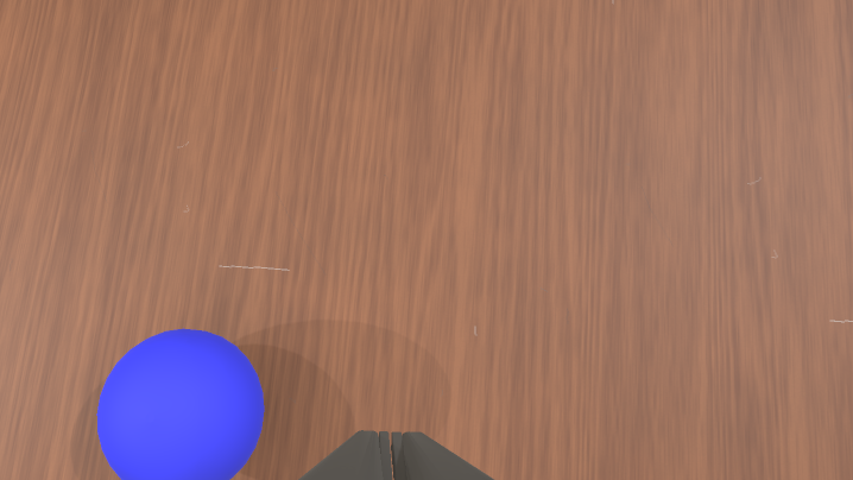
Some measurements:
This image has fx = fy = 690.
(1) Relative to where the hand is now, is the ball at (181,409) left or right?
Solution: left
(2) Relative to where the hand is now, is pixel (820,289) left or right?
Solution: right
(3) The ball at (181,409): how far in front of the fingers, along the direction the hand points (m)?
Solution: approx. 0.093 m
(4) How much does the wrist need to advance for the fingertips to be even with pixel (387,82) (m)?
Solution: approx. 0.212 m
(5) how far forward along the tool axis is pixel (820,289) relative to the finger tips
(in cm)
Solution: approx. 14.5 cm
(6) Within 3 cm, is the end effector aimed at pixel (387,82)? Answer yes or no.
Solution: no
